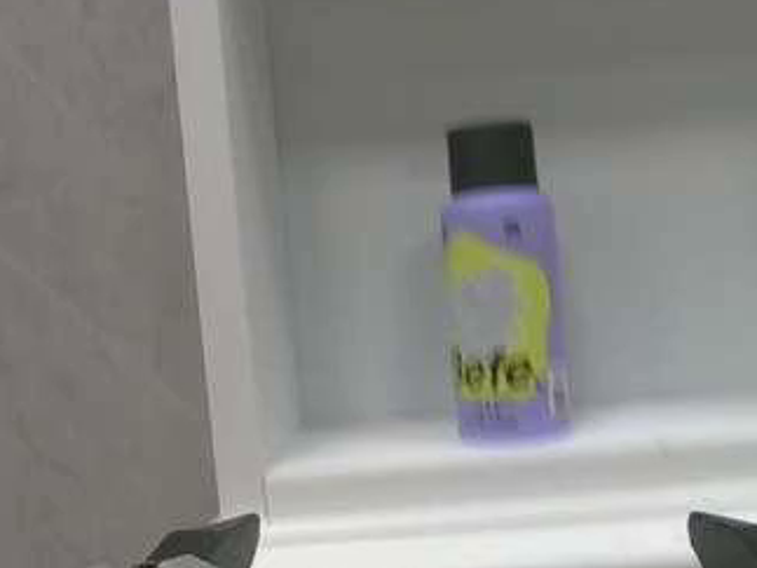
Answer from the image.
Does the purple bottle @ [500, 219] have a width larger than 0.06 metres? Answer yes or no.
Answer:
No.
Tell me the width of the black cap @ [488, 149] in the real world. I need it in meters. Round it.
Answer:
Approximately 0.03 metres.
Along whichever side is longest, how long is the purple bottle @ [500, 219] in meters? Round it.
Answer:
Approximately 0.12 metres.
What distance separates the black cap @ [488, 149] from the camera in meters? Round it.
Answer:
Approximately 0.34 metres.
